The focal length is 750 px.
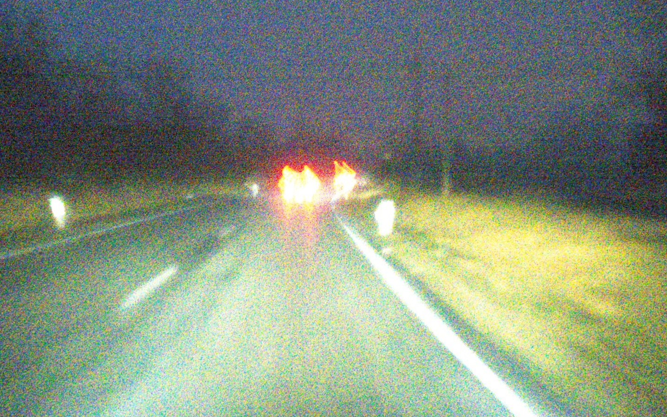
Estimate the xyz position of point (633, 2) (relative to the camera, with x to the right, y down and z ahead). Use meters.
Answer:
(9.73, -6.38, 24.58)

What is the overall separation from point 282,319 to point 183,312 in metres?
1.29

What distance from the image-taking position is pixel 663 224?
13.9 meters

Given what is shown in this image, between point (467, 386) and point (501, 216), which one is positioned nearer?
point (467, 386)

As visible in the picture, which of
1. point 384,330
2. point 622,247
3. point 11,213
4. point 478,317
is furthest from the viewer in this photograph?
point 11,213

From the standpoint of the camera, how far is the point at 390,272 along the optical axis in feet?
41.9

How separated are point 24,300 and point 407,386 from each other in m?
5.73

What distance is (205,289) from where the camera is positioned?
34.7 ft

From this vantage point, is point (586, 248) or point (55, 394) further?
point (586, 248)

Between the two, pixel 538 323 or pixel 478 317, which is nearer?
pixel 538 323

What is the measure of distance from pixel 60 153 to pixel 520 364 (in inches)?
1223

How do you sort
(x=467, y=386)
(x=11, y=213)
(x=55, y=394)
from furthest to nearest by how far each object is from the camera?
(x=11, y=213) > (x=467, y=386) > (x=55, y=394)

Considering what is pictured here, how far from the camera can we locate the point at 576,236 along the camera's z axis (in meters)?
14.5

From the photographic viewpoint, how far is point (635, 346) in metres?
7.55

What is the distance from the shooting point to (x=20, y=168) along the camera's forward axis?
2874 centimetres

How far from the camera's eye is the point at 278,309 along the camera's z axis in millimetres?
9050

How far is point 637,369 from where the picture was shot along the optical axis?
6499 mm

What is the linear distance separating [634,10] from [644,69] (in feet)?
29.7

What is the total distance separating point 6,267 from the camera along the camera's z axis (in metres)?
12.8

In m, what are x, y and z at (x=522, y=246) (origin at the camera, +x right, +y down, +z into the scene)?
(3.91, 0.74, 15.75)

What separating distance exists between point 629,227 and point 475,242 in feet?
15.5

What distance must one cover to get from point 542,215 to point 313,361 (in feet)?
41.3

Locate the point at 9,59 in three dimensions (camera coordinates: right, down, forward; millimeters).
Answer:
(-15504, -6791, 35230)
